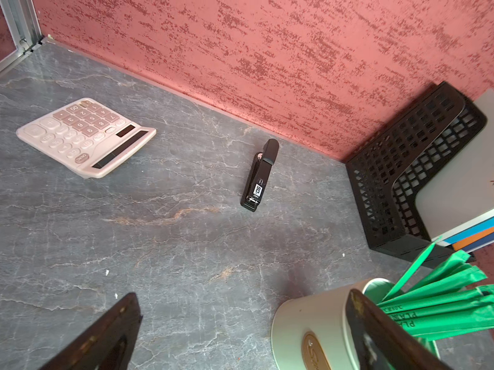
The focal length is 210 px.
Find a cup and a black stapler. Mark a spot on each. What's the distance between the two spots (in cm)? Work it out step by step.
Cup: at (310, 323), depth ≈ 23.1 cm
Black stapler: at (259, 176), depth ≈ 39.5 cm
Gap in the image plane ≈ 16.4 cm
Depth gap = 39.5 − 23.1 = 16.4 cm
Straight-line distance = √(gap in the image plane² + depth gap²) = √(16.4² + 16.4²) = 23.2 cm
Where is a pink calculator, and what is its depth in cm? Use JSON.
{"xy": [86, 137], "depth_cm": 30.8}
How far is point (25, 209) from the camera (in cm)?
25.4
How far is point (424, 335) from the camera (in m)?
0.208
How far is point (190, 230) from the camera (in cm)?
32.7
